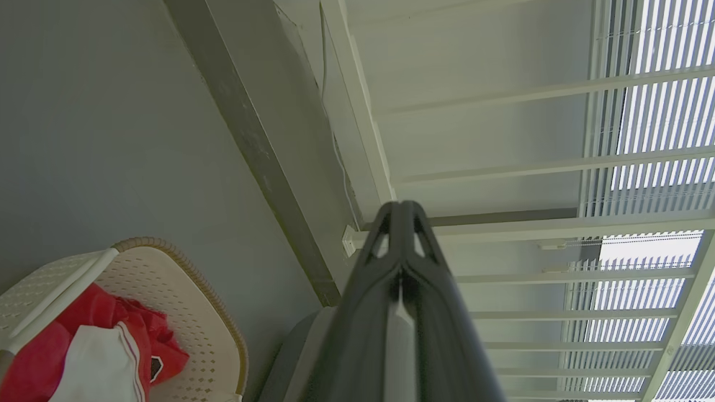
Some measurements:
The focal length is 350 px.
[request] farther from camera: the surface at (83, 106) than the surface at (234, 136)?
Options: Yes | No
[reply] No
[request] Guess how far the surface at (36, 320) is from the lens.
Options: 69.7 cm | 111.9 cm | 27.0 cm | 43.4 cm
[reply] 27.0 cm
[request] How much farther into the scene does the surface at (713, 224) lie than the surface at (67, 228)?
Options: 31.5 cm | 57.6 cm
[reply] 31.5 cm
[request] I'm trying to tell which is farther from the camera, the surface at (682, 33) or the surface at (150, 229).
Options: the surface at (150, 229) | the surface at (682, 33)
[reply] the surface at (682, 33)
